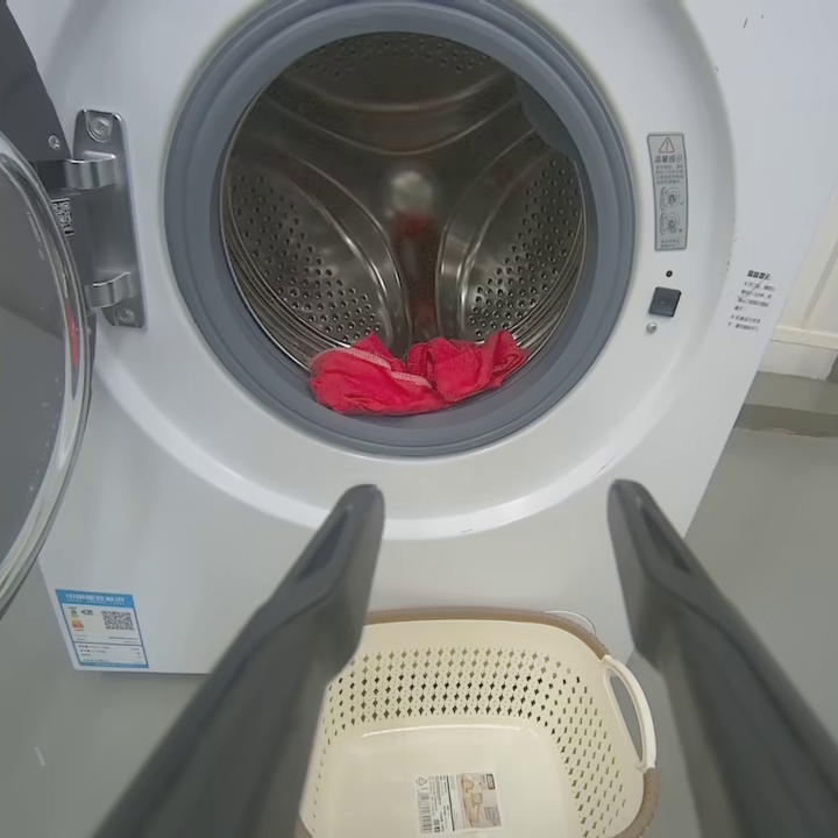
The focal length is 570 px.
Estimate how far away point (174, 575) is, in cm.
49.9
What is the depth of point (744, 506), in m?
1.04
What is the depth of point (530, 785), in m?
0.54
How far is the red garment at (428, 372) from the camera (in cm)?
51.0
